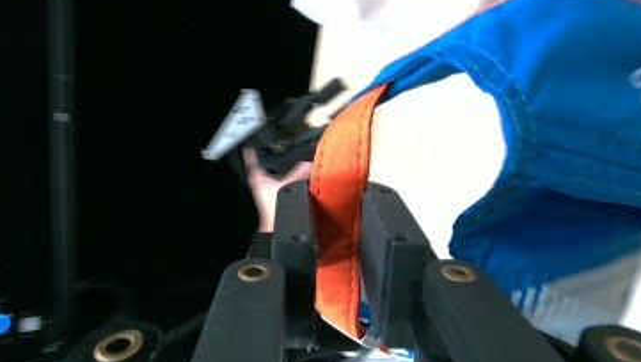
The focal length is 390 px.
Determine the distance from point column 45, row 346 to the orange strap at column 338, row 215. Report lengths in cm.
145
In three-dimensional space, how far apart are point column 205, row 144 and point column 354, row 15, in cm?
79
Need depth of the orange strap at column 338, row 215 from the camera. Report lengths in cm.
11
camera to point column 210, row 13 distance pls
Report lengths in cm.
108
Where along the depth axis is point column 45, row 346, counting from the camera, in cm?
115
